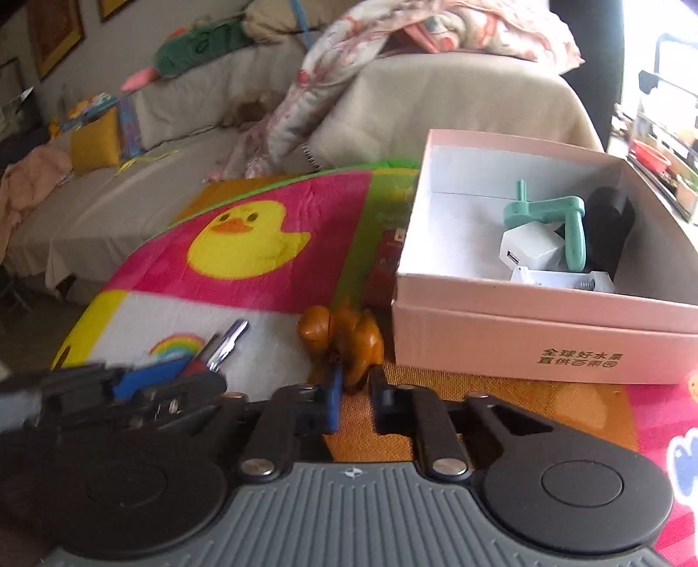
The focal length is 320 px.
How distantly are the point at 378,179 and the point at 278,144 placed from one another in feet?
0.624

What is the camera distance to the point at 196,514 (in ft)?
0.128

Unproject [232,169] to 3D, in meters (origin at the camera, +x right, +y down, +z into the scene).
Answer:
(-0.246, -0.253, 0.595)

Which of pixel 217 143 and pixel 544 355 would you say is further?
pixel 217 143

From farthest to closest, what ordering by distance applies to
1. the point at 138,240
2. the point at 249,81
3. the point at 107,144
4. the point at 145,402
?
the point at 107,144 → the point at 249,81 → the point at 138,240 → the point at 145,402

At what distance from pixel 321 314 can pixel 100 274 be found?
2.947 feet

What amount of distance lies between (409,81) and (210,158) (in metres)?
0.593

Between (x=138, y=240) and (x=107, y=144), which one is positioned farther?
(x=107, y=144)

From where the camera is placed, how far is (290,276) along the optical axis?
0.810 ft

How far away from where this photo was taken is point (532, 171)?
0.252m

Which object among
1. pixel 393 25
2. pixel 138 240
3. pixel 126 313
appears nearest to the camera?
pixel 126 313

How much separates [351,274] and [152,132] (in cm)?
134.1

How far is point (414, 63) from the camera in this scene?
29.4 cm

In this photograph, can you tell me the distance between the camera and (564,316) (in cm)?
12.1

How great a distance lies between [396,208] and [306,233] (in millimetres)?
87

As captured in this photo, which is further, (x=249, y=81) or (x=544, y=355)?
(x=249, y=81)

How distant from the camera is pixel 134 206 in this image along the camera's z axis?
0.638 m

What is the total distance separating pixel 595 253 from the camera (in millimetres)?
197

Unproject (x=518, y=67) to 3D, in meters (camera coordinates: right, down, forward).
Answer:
(0.186, -0.256, 0.267)

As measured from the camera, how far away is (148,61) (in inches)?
37.44

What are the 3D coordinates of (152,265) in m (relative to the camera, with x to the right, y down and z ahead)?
(-0.200, -0.029, 0.279)

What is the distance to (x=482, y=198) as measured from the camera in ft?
0.941

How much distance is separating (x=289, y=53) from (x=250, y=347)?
98.5 centimetres
